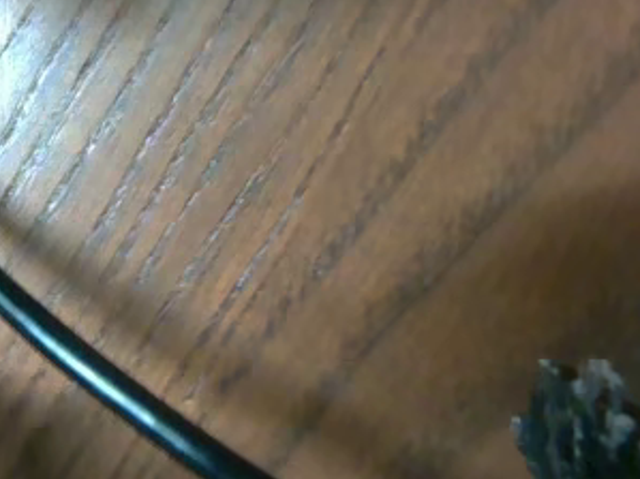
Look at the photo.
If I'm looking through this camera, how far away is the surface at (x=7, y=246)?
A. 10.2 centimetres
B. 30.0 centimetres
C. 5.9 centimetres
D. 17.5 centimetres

A

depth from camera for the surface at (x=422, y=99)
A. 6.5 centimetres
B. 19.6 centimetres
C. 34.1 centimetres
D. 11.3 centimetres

D

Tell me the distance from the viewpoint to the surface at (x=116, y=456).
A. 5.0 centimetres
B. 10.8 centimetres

B

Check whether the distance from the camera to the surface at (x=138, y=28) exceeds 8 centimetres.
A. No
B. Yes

B

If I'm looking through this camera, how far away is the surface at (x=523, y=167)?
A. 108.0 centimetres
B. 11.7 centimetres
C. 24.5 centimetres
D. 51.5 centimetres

B

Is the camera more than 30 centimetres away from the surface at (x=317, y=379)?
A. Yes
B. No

B

